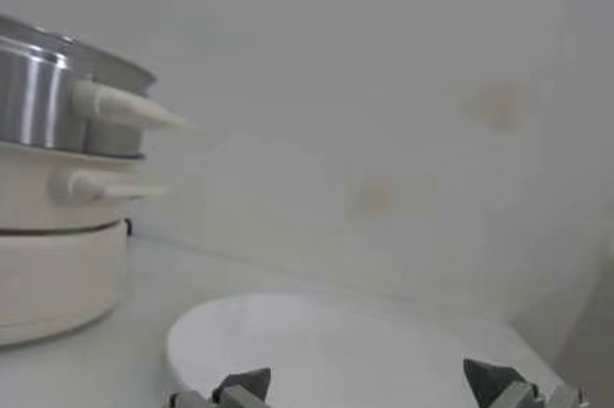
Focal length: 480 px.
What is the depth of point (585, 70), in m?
0.683
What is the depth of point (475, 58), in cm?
68.4
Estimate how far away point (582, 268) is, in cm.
73.7
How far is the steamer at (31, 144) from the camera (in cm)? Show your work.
Actual span ≈ 21.7 cm
Endpoints: (31, 26), (31, 339)
Apparent span = 339 - 26 = 313 px
Distance = focal length · actual span / apparent span = 480 · 21.7 / 313 = 33.3 cm
